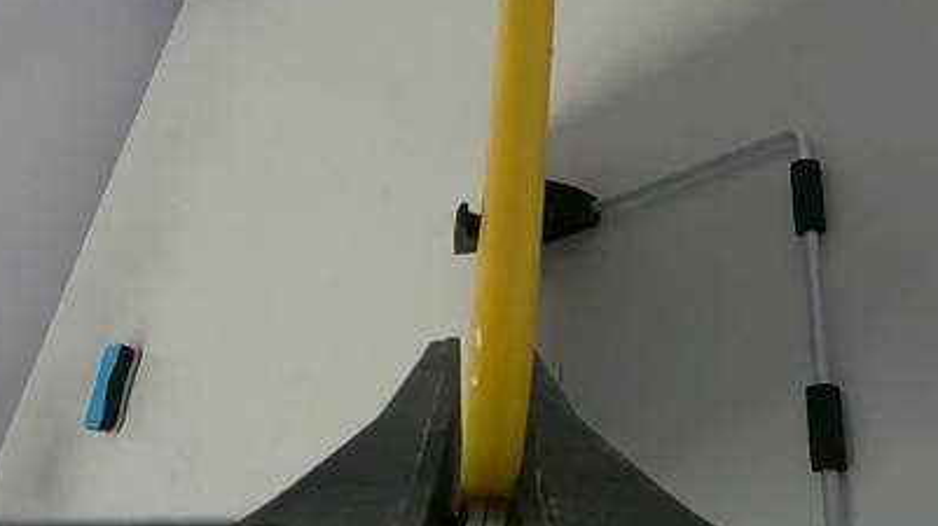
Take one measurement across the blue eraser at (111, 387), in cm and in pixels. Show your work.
Actual size ≈ 7.3 cm
Edge pixels: (99, 432), (124, 344)
Apparent size = √((124 - 99)² + (432 - 344)²) = 91 px
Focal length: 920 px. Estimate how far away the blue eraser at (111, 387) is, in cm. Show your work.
Depth = focal length · actual size / apparent size = 920 · 7.3 / 91 = 73.8 cm
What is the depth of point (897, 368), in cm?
27.4
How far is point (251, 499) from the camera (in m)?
0.543
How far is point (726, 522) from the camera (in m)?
0.299
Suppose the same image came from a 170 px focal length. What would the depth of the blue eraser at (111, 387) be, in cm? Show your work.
Depth = focal length · actual size / apparent size = 170 · 7.3 / 91 = 13.6 cm
